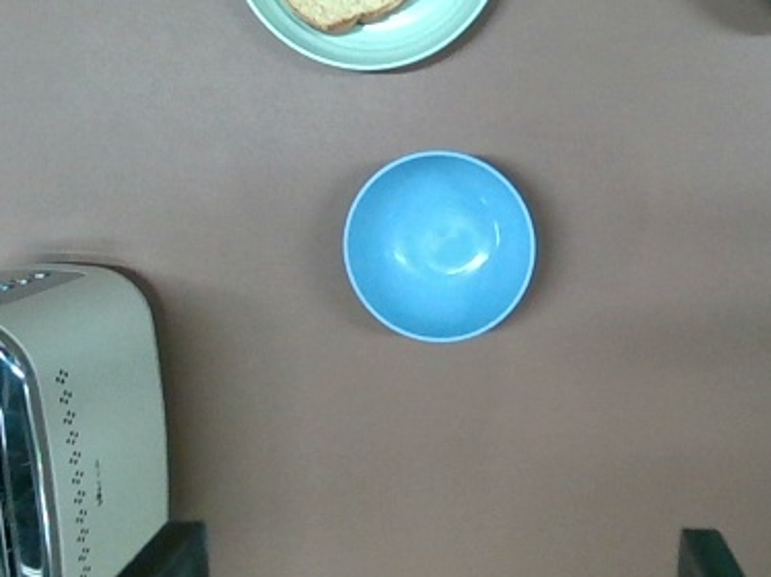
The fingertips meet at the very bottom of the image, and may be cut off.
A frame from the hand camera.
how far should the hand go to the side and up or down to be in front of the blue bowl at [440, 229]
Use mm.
left: 32mm, up: 54mm
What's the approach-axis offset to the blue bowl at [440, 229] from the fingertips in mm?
443mm
